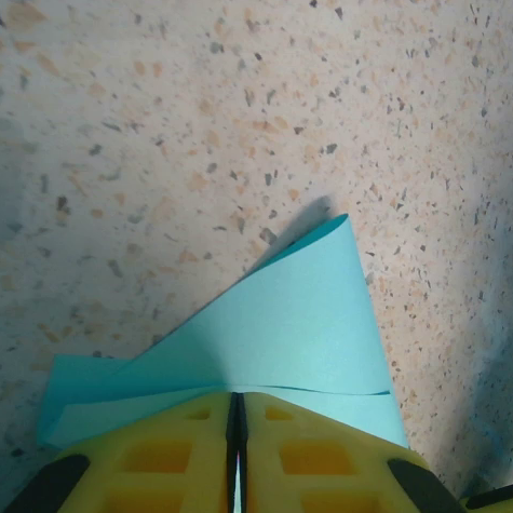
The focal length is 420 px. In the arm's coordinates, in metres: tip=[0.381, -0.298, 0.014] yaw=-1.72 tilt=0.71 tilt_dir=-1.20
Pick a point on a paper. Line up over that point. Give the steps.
Paper: at (292, 333)
Spot straight below the gripper: (229, 406)
Offset right in the image ≈ 0.017 m
Offset up in the image ≈ 0.016 m
Image right, in the arm's axes = (cos(yaw), sin(yaw)) = (cos(-1.72), sin(-1.72)) = (-0.149, -0.989)
Image up, in the arm's axes = (-sin(yaw), cos(yaw)) = (0.989, -0.149)
Move = offset right · image right + offset up · image up = 0.017 · (-0.149, -0.989) + 0.016 · (0.989, -0.149) = (0.013, -0.019) m
Target = tip + move = (0.381, -0.298) + (0.013, -0.019) = (0.394, -0.317) m
Distance to move = √(0.013² + (-0.019)²) = 0.023 m
Lined up before moving (within 0.02 m)? 0.023 ≥ 0.02, so no
